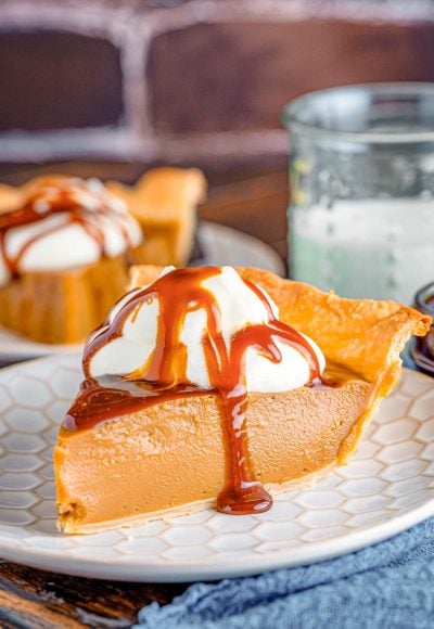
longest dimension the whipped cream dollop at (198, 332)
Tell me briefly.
Around 0.064 m long.
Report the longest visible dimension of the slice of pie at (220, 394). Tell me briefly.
About 0.114 m, I think.
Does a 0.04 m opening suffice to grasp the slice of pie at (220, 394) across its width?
no
